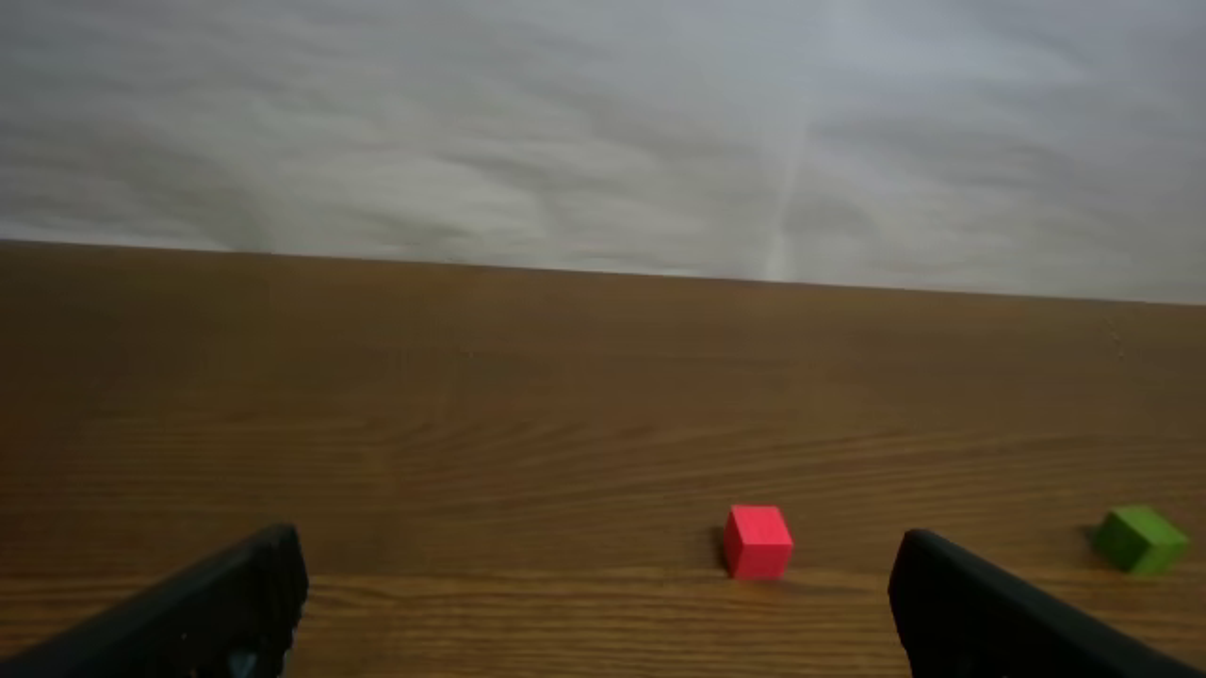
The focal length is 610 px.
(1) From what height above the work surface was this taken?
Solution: The camera is at 253 mm.
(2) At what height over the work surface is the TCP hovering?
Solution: The tips are 175 mm up.
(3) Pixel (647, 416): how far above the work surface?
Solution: Its height is 0 mm.
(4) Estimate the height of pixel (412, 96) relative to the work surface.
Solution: Its height is 164 mm.
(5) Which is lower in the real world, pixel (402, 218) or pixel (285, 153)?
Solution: It's pixel (402, 218).
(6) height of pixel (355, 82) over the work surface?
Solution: It's 173 mm up.
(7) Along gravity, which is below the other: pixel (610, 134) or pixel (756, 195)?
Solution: Pixel (756, 195) is lower.
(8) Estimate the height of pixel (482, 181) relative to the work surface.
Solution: Its height is 89 mm.
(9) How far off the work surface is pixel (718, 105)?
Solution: Its height is 177 mm.
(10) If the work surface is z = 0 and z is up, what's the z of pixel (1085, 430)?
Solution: Its height is 0 mm.
